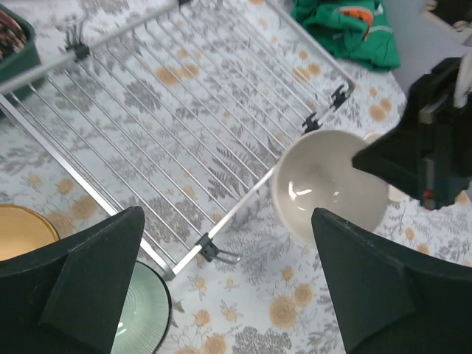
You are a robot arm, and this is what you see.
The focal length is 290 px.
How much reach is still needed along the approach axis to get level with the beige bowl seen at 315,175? 12.7 centimetres
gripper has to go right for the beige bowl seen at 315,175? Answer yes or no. Yes
